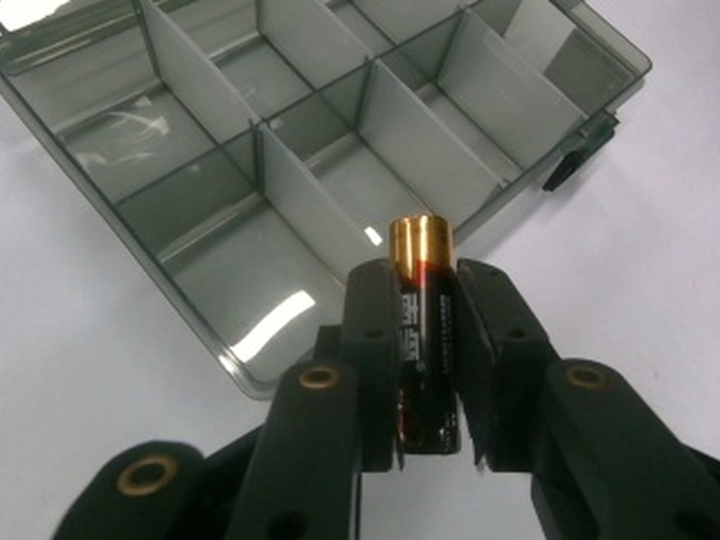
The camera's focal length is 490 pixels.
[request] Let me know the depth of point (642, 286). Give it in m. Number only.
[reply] 0.205
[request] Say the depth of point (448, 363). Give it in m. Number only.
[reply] 0.091
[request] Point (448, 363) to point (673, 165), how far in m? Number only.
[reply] 0.210
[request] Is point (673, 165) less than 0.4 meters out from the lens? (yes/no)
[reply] Yes
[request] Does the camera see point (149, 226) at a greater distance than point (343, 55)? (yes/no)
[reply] No
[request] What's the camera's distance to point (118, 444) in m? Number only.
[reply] 0.149
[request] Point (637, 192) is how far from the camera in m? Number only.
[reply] 0.223
